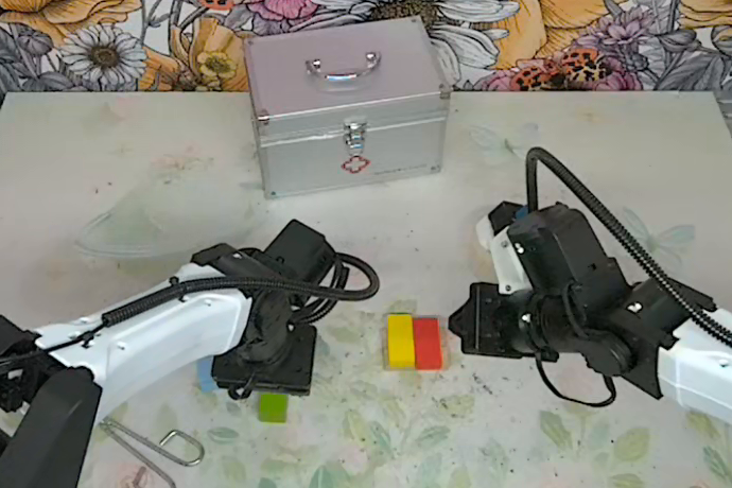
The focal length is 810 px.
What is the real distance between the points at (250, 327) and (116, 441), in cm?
33.3
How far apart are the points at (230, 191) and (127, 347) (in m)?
0.59
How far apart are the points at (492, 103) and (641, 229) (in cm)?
30.9
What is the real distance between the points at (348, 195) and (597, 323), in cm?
55.8
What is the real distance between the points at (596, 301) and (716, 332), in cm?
10.9
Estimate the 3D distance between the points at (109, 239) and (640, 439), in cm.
70.1
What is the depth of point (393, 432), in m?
0.90
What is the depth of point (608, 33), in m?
1.19
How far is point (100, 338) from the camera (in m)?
0.52
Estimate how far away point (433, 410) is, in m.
0.92
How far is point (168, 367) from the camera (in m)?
0.58
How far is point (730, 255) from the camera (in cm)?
105.7
